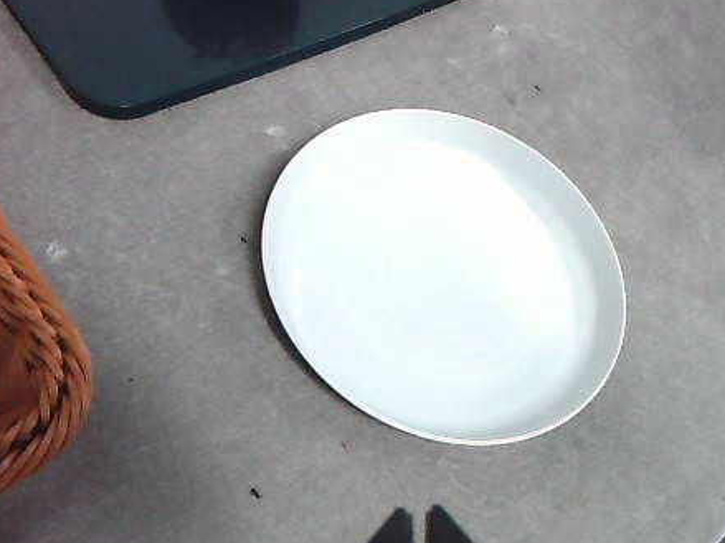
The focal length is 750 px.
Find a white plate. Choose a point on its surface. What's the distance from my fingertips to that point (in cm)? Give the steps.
Where the fingertips would meet: pixel (426, 529), depth ≈ 12.3 cm
White plate: pixel (443, 273), depth ≈ 38.0 cm
Forward = object depth - fingertip depth = 38.0 - 12.3 = 25.7 cm
Right of the fingertips ≈ 1.1 cm
Down from the fingertips ≈ -6.8 cm
Total distance = sqrt(forward^2 + right^2 + down^2) = sqrt(25.7^2 + 1.1^2 + (-6.8)^2) = 26.6 cm
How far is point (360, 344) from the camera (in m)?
0.349
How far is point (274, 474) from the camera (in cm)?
31.6
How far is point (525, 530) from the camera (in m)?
0.340
